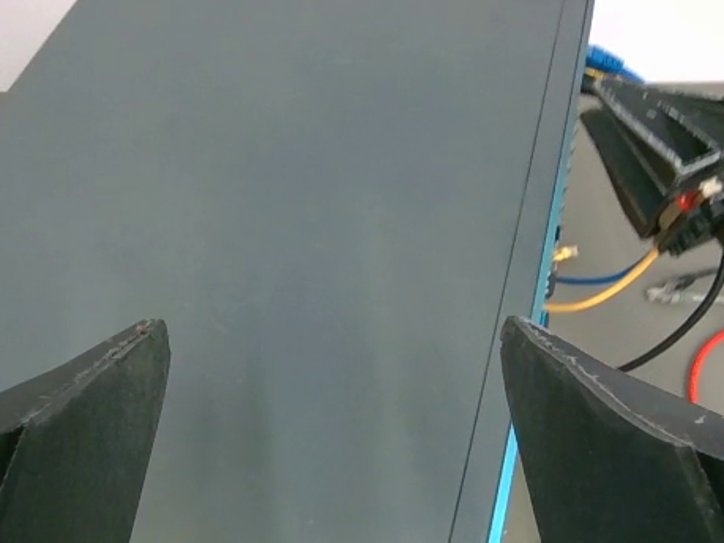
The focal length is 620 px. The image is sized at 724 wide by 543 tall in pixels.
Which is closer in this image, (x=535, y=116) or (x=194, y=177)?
(x=194, y=177)

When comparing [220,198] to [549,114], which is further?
[549,114]

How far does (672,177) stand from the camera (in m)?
0.325

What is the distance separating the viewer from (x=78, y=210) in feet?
0.929

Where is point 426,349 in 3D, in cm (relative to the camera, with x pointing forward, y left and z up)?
(28.6, -2.9, -3.6)

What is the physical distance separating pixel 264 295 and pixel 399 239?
73 millimetres

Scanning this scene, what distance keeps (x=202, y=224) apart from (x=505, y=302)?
0.151 m

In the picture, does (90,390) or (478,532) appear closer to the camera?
(90,390)

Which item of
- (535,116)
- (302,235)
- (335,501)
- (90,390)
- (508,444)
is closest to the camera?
(90,390)

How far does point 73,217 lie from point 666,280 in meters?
0.613

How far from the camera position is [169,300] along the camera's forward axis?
0.274 m

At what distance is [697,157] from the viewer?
32.9cm

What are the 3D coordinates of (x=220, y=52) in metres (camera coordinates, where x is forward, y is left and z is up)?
(0.336, 0.079, 0.122)

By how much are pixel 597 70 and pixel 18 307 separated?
0.369 metres

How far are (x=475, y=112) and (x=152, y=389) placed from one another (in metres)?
0.268

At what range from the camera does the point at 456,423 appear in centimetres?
27.4

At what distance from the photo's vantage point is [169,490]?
0.243 metres

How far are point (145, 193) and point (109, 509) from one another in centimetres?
20.9

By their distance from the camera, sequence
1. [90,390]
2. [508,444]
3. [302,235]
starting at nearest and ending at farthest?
[90,390] < [508,444] < [302,235]

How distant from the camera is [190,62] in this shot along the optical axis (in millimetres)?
329

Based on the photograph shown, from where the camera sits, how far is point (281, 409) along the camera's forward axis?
10.37 inches

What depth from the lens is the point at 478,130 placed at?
344 millimetres

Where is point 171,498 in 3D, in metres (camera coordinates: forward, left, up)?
(0.242, 0.076, -0.090)
